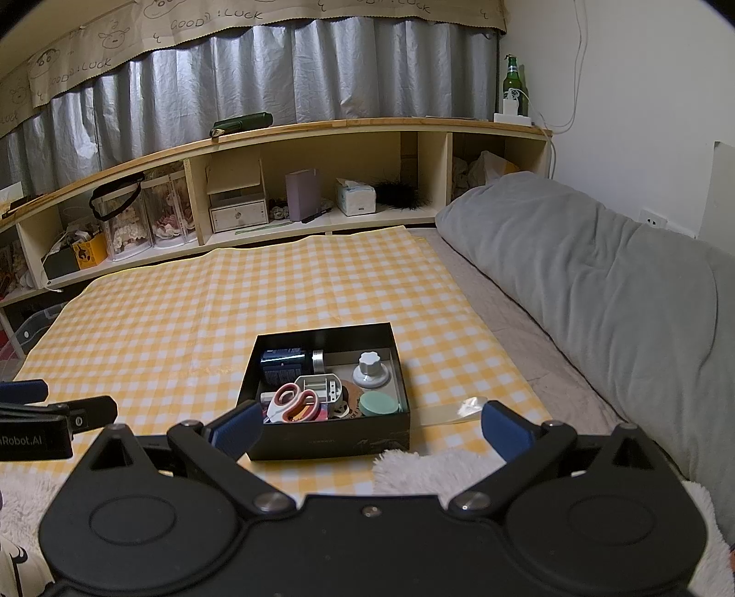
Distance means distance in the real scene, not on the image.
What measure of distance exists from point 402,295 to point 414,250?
0.186 meters

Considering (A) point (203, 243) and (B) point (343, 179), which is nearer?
(A) point (203, 243)

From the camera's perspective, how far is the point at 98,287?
27.61 inches

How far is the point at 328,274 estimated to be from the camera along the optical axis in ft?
2.357

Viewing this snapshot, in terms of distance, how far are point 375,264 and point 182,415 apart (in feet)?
1.645

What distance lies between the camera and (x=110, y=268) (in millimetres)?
778

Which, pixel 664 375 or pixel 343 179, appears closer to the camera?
pixel 664 375

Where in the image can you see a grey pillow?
(597, 294)

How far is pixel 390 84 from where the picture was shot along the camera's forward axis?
96.3cm

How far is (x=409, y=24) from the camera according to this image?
32.27 inches

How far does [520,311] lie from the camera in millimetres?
611

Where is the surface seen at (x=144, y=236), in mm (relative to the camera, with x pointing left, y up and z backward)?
(705, 247, -853)

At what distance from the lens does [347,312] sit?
0.615m

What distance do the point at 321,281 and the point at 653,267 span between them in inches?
25.18

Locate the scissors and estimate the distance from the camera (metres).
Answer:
[294,403], 0.395 metres

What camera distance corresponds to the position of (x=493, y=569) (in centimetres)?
3.6

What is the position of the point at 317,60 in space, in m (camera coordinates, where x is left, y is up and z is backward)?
(0.182, 0.823, -0.857)

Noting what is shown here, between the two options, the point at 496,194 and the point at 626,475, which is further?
the point at 496,194

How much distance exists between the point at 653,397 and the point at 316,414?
42.9 cm
